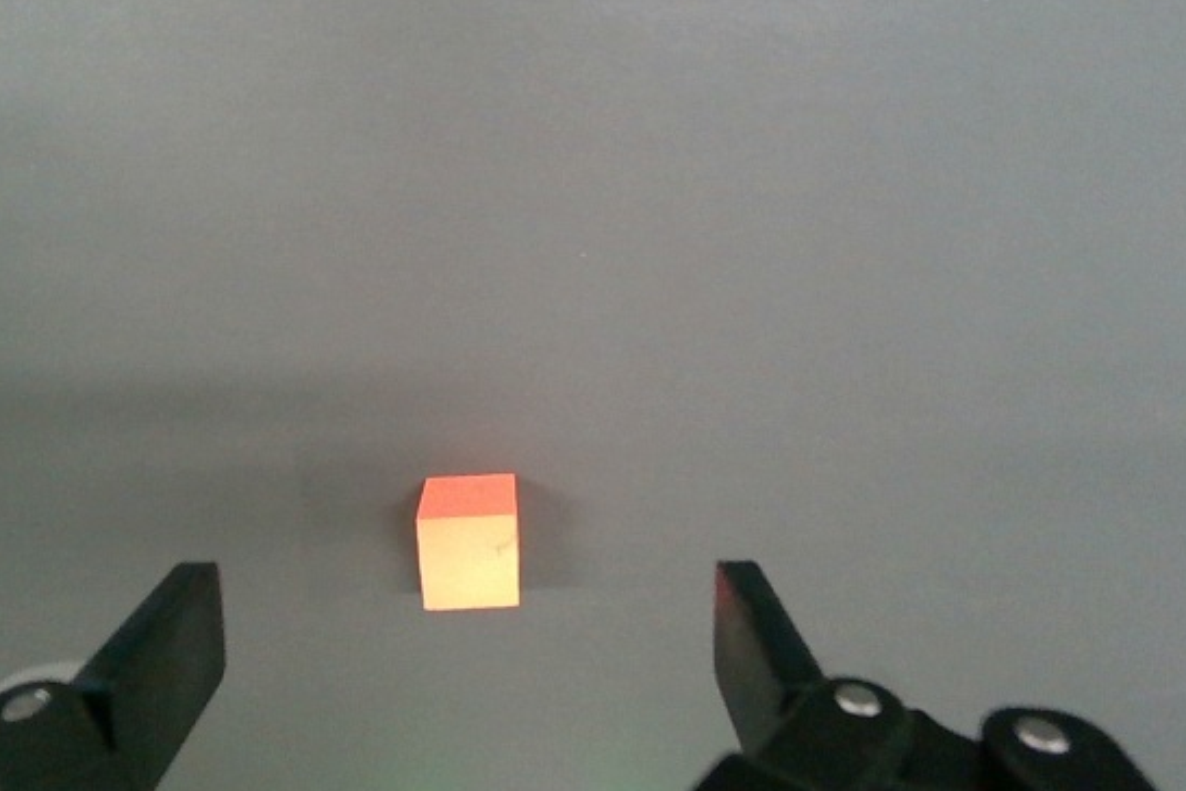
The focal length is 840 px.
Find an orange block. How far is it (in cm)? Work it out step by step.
Position in the image: (465, 520)
Opposite edges: (465, 478), (471, 608)
Size in pixels = √((471 - 465)² + (608 - 478)²) = 130 px
True size ≈ 8.1 cm
Depth = focal length · true size / size in pixels = 840 · 8.1 / 130 = 52.3 cm
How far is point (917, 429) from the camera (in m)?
0.561
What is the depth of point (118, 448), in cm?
56.7
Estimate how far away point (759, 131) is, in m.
0.524
